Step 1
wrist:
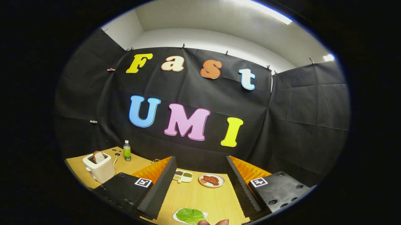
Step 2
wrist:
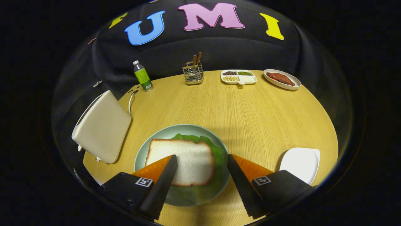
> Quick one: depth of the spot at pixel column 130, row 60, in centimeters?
50.1 cm
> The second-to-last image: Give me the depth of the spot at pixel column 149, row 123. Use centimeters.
81.8 cm
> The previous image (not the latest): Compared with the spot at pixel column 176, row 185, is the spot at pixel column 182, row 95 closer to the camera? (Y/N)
N
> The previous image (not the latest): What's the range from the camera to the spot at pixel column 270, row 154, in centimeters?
75.2 cm
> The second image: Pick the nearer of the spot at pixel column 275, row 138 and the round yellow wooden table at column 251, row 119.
The spot at pixel column 275, row 138
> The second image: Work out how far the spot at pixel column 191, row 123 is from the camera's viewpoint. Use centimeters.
27.8 cm
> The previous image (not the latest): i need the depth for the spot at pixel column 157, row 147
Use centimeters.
81.3 cm
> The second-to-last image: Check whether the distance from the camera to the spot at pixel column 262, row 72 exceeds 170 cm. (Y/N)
N
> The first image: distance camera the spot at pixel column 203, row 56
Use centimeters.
87.4 cm
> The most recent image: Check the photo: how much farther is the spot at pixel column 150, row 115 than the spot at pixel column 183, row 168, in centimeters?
18.0 cm
